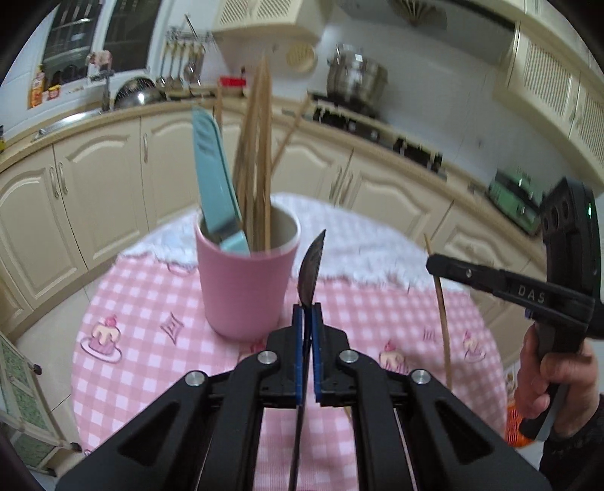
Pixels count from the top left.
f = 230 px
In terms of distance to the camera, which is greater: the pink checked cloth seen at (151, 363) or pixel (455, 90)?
Seen from the camera, of the pink checked cloth seen at (151, 363) and pixel (455, 90) the further one is pixel (455, 90).
